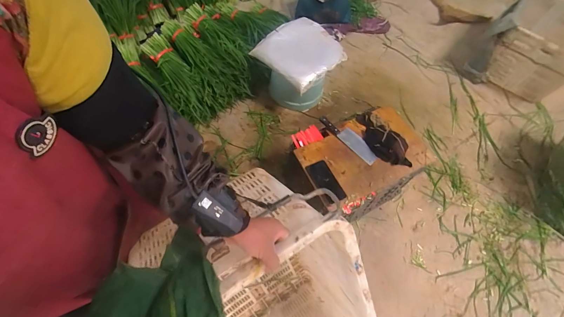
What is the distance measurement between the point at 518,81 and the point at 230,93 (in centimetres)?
154.3

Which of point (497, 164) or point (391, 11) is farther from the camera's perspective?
point (391, 11)

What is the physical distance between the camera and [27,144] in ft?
0.72

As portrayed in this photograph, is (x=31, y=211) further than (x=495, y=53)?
No

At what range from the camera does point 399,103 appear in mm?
1502

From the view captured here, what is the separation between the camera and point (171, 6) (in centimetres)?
165.0

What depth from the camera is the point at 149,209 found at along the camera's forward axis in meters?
0.65

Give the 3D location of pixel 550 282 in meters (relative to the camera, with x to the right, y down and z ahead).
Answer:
(1.097, 0.505, 1.148)

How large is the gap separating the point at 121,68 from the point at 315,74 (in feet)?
3.27

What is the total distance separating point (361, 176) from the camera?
39.90 inches

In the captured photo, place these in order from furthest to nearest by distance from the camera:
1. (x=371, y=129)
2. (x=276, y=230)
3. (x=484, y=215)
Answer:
(x=484, y=215) → (x=371, y=129) → (x=276, y=230)

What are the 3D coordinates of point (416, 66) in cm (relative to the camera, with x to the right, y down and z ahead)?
(76.5, -52.3, 160.3)

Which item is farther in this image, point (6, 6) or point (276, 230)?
point (276, 230)

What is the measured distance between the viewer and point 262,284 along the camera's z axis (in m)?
0.94

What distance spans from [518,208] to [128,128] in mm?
1621

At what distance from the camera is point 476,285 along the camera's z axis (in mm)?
1122

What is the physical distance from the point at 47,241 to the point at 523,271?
1563 millimetres

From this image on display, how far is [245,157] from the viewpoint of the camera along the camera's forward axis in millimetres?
1335

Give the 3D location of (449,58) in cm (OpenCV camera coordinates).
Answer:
(95.9, -57.5, 161.4)

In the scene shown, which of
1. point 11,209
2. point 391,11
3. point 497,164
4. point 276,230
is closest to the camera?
point 11,209

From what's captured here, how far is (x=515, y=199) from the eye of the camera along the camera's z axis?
1370 mm

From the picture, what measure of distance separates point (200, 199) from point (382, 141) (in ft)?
2.77

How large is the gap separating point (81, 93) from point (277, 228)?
0.32 metres
